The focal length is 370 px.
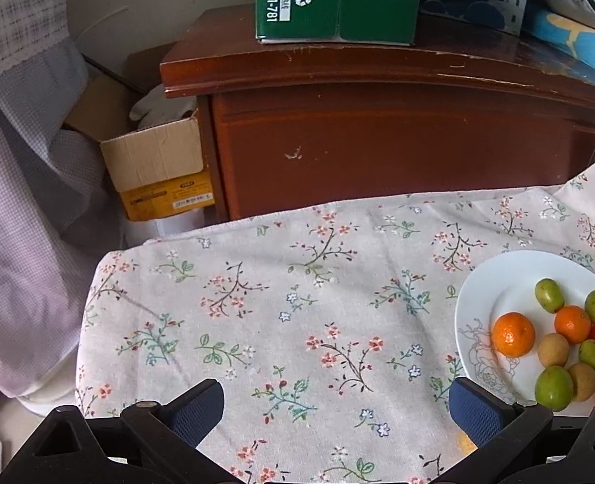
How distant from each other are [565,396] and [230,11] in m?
0.584

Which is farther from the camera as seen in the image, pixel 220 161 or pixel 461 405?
pixel 220 161

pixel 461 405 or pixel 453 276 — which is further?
pixel 453 276

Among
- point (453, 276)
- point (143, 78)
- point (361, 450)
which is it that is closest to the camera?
point (361, 450)

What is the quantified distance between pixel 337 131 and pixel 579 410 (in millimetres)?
298

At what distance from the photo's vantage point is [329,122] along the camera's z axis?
301 mm

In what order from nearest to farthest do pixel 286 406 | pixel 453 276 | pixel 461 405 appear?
pixel 461 405 → pixel 286 406 → pixel 453 276

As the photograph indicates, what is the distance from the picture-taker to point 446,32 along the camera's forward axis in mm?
332

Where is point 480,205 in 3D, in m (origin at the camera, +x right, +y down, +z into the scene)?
(0.198, -0.045, 0.374)

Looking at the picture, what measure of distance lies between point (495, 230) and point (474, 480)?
0.337m

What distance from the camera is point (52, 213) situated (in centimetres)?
38.2

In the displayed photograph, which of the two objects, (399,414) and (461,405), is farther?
(399,414)

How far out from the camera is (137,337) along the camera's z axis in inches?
10.63

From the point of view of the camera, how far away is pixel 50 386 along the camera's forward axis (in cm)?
47.2

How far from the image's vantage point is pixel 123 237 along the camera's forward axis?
0.505 m

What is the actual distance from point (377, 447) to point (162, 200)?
1.331 feet

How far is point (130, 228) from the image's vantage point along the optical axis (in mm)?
497

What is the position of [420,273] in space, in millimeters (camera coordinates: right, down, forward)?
(106, 26, 309)

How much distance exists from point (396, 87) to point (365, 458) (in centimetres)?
27.9

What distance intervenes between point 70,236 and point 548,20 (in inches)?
29.45

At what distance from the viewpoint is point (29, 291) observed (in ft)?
1.278

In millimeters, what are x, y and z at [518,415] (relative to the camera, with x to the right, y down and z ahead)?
(64, 49, 85)

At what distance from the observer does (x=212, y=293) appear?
0.302 meters
